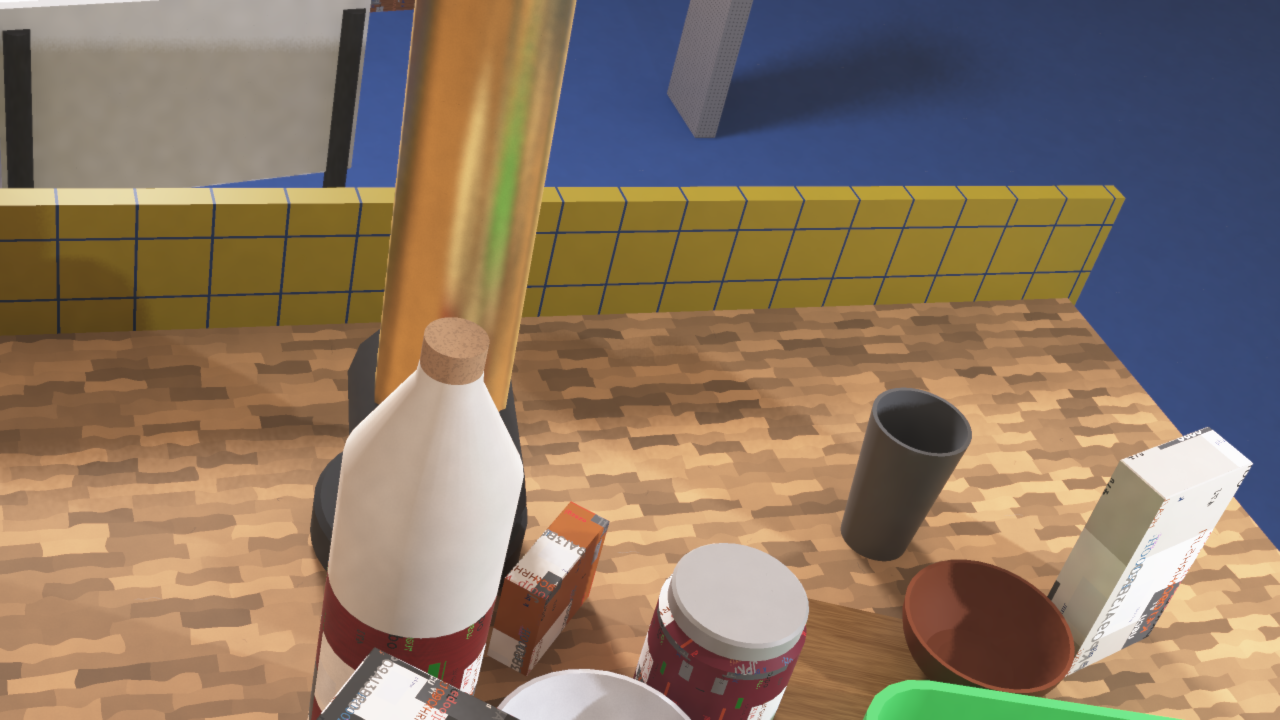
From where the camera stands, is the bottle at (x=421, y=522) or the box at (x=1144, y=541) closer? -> The bottle
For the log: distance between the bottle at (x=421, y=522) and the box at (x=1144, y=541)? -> 50.0 centimeters
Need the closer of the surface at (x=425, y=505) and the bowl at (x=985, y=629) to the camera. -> The surface at (x=425, y=505)
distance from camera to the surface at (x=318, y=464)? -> 109.1 centimeters
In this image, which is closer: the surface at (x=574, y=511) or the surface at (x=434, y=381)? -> The surface at (x=434, y=381)
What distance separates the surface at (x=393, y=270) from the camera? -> 89.9 centimeters
